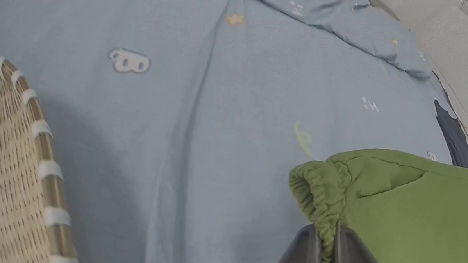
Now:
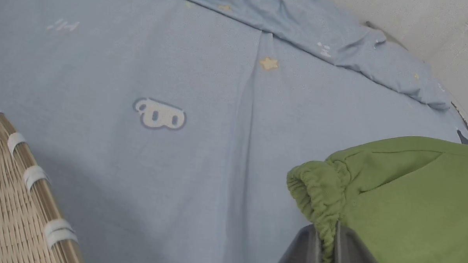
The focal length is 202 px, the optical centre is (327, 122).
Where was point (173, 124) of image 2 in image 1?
[139, 68]
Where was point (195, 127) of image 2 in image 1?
[157, 71]
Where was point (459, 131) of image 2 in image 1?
[436, 101]
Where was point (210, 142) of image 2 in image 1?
[169, 83]
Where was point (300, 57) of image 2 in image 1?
[270, 15]
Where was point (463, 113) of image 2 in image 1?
[445, 84]
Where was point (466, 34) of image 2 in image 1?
[457, 7]
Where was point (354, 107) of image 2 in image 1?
[318, 63]
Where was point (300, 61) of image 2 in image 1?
[269, 18]
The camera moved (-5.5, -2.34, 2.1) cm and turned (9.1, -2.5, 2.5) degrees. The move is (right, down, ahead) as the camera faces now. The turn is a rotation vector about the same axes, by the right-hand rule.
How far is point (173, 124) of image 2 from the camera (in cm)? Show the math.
In image 1: (139, 68)
Lens distortion: too large to triangulate
Depth by eye ≈ 15.8 cm
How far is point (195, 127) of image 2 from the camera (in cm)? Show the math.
In image 1: (157, 71)
Lens distortion: too large to triangulate
Depth by eye ≈ 17.0 cm
